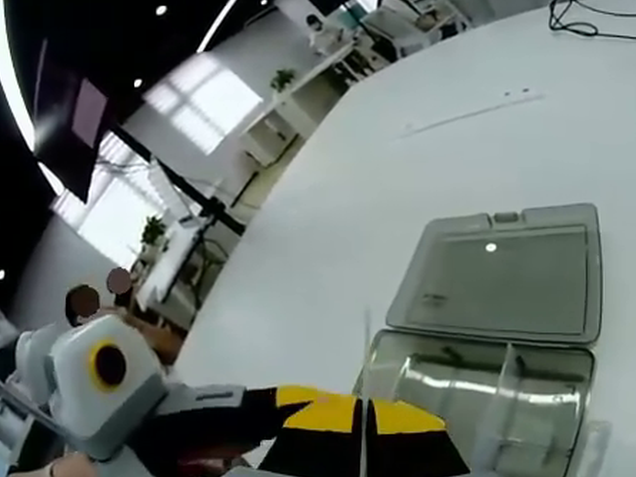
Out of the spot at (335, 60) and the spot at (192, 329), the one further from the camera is the spot at (335, 60).
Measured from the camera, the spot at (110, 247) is 385.4 centimeters away.
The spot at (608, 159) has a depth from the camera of 18.4 centimeters.
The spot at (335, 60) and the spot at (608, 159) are 349.6 centimeters apart.
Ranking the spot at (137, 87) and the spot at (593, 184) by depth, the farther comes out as the spot at (137, 87).
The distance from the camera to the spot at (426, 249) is 26.3 centimeters.
